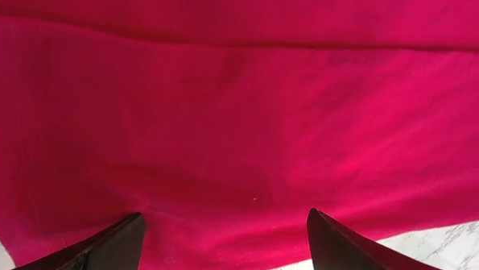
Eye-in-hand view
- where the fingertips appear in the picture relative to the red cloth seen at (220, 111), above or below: below
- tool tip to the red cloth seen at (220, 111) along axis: 3cm
